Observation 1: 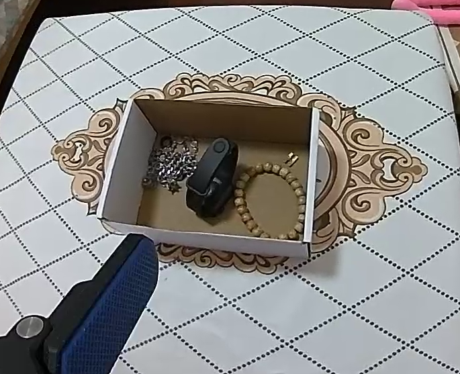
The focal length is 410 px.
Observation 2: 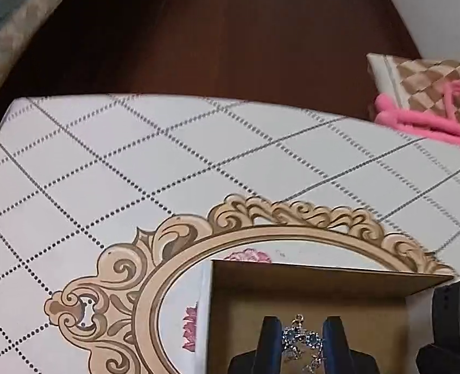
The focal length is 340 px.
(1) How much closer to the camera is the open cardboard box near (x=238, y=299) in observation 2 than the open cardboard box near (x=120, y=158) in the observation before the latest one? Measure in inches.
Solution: 5.2
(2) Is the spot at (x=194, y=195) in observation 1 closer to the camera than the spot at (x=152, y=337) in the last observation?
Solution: no
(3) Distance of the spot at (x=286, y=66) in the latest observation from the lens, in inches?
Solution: 40.8
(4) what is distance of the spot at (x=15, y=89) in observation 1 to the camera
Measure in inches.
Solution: 20.3
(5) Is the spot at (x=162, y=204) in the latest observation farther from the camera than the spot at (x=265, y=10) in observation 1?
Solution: no
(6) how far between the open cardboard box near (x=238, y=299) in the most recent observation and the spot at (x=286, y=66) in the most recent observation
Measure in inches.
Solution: 37.3
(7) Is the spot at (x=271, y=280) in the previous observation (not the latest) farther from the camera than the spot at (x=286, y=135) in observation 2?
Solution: yes
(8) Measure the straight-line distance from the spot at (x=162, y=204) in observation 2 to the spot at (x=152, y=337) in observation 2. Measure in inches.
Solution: 4.2
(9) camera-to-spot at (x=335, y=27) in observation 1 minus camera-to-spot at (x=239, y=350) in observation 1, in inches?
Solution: 4.0
